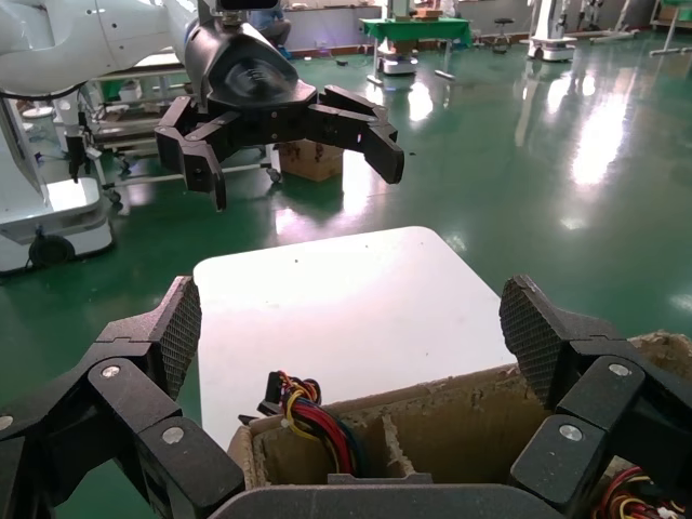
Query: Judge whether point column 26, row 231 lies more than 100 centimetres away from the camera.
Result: Yes.
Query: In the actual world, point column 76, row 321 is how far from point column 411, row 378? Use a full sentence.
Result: From point column 76, row 321 to point column 411, row 378 it is 142 centimetres.
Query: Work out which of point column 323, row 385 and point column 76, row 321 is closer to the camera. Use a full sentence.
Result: Comparing point column 323, row 385 and point column 76, row 321, the smaller distance from the camera belongs to point column 323, row 385.
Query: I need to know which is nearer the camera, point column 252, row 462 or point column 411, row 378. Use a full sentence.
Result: Of point column 252, row 462 and point column 411, row 378, nearest the camera position is point column 252, row 462.
